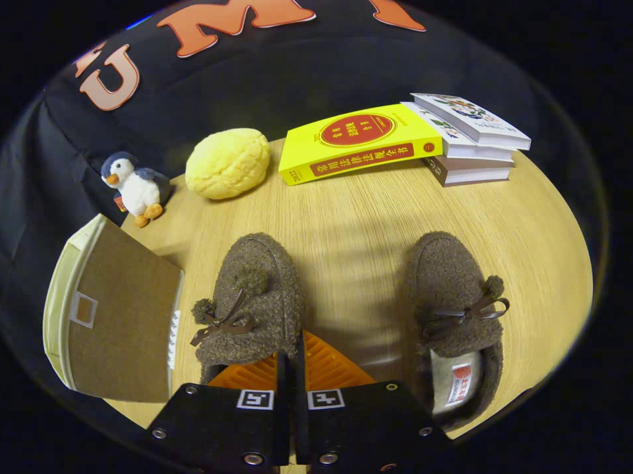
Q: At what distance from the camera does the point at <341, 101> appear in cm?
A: 43.5 centimetres
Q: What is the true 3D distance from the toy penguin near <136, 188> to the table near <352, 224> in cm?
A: 50.0 centimetres
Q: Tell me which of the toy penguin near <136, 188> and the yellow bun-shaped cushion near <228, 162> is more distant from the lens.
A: The toy penguin
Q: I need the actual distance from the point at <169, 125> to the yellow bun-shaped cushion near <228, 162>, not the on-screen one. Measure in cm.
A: 42.4 centimetres
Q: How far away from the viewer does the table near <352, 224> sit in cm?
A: 28.6 centimetres
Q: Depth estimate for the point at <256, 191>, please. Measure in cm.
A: 38.5 centimetres
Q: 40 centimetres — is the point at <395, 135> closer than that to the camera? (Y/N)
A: Y
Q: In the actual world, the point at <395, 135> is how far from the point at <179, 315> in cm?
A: 46.0 centimetres
